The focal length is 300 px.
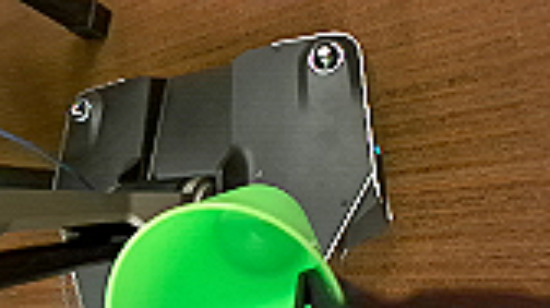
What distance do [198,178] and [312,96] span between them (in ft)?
0.72

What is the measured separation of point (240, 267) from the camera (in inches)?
7.08

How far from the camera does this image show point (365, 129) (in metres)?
0.44

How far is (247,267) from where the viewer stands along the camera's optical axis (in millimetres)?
181

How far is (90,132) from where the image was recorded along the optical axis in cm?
63.1

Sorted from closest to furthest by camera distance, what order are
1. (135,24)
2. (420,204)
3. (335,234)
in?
1. (335,234)
2. (420,204)
3. (135,24)

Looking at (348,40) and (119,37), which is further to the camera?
(119,37)

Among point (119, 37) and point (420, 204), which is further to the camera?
point (119, 37)

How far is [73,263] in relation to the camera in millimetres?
294

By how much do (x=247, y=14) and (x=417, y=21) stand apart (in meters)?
0.40

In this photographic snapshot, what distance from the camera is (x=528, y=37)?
0.60m

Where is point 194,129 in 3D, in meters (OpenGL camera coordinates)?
(-0.155, 0.048, -0.578)

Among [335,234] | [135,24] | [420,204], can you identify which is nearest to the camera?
[335,234]

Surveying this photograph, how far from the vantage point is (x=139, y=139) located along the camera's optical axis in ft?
1.90

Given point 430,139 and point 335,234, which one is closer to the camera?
point 335,234

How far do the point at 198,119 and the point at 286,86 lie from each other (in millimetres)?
198

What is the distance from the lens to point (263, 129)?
48.7cm

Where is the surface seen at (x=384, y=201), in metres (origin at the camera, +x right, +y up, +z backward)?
(0.177, -0.077, -0.475)

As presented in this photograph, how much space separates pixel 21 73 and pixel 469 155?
4.442 ft

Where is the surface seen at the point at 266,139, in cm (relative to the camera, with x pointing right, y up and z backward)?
(-1.2, 2.4, -48.0)

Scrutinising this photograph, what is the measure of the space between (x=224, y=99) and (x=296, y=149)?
7.85 inches

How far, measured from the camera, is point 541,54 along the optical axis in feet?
1.94

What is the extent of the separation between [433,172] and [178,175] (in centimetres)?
46.4
